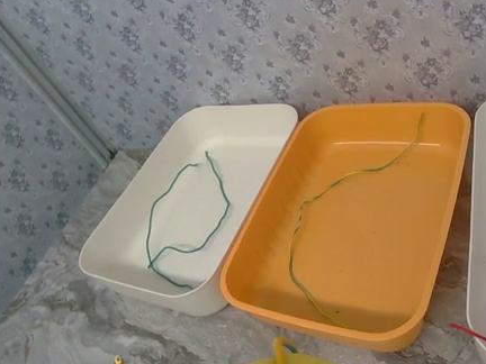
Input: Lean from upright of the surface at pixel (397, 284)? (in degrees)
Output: 89°
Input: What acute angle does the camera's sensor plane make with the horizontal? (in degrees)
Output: 51°
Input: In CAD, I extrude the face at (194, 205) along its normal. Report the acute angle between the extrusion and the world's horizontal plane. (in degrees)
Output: 89°
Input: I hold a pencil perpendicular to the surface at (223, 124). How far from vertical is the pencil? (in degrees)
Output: 83°
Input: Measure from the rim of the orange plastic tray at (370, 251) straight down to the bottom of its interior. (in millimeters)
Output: 67 millimetres
